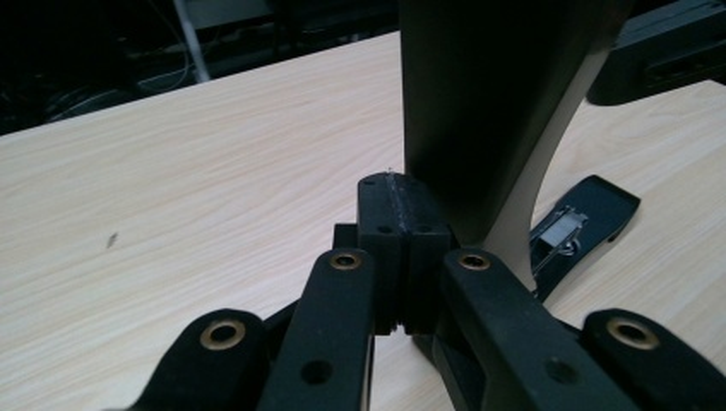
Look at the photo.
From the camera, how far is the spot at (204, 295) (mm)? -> 269 mm
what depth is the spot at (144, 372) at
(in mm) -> 232 mm
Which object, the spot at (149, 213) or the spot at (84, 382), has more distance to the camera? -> the spot at (149, 213)
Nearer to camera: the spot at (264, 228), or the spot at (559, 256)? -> the spot at (559, 256)
